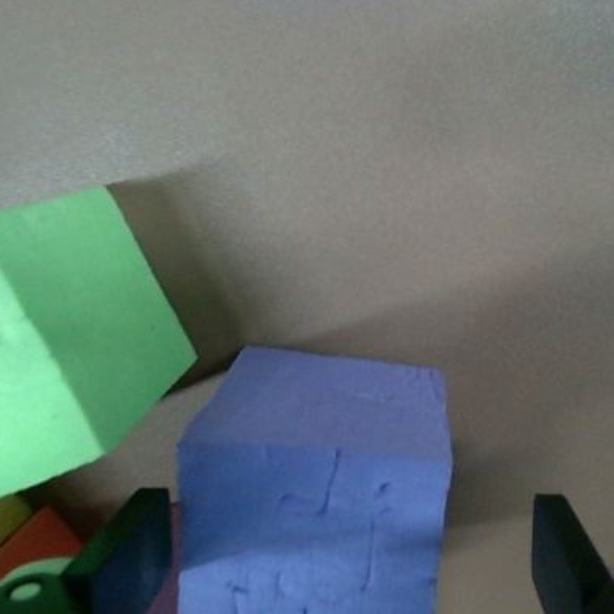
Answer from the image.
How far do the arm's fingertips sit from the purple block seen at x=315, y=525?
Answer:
I estimate 2.8 centimeters.
